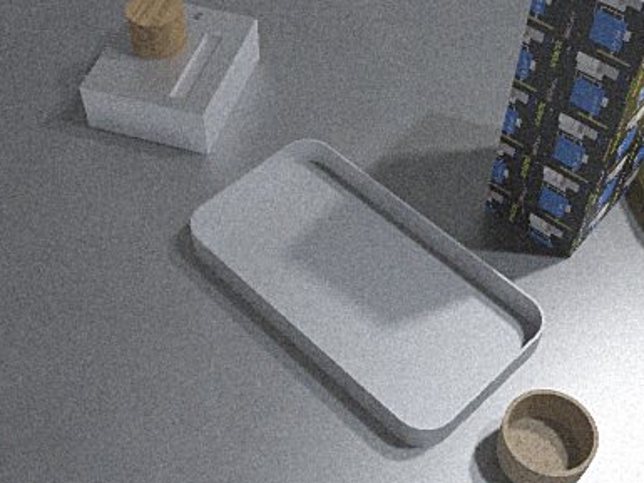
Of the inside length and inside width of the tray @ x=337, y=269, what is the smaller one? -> 13 cm.
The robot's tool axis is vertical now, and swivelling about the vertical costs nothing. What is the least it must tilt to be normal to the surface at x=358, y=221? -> 0 degrees.
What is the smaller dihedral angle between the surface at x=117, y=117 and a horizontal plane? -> 90 degrees.
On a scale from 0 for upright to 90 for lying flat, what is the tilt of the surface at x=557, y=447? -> 90 degrees.
